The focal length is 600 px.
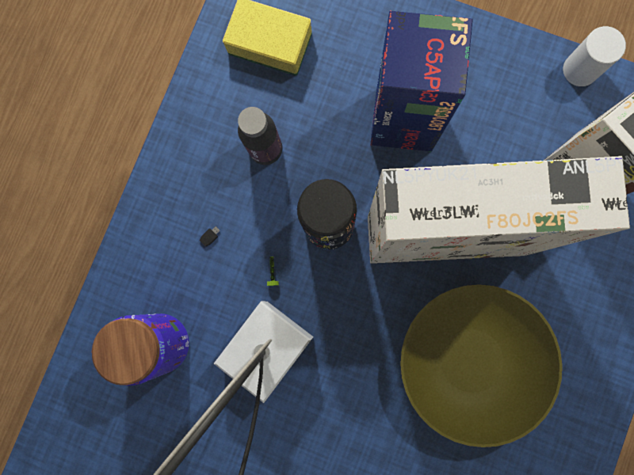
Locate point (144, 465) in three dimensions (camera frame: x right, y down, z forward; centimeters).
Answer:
(-20.7, 27.5, 72.3)

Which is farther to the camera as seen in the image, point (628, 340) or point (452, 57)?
point (628, 340)

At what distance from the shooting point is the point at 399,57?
0.55 m

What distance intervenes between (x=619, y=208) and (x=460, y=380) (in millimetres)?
320

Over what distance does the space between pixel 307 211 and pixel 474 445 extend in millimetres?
318

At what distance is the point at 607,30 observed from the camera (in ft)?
2.24

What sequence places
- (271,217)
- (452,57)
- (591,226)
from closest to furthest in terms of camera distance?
(591,226) < (452,57) < (271,217)

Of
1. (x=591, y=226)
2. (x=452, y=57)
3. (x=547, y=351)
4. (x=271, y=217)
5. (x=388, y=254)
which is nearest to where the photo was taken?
(x=591, y=226)

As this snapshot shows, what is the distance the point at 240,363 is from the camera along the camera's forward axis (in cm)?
67.1

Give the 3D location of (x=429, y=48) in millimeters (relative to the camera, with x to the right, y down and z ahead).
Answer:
(103, -173, 551)

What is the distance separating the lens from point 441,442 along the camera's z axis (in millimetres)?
712

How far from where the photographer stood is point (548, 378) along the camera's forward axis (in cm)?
67.9

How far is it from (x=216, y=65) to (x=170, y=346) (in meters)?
0.36

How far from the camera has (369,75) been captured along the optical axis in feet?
2.51

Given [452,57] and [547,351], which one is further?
[547,351]

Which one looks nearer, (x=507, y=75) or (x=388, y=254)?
(x=388, y=254)

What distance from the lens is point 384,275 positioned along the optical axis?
73.6 cm

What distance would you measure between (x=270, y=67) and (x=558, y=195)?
16.89 inches

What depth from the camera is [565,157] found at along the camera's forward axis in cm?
65.8

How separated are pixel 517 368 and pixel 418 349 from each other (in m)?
0.12

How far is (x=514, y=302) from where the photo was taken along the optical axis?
686 millimetres

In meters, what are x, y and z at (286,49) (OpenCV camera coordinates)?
(-0.037, -0.229, 0.732)

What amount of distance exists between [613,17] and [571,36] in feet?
0.42
